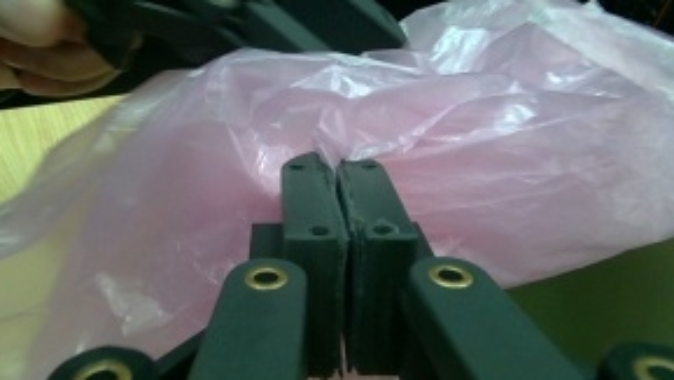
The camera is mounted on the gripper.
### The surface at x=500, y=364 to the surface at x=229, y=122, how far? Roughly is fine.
75 mm.

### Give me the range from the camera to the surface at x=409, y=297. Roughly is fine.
71 mm.

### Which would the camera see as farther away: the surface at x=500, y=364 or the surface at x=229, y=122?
The surface at x=229, y=122.

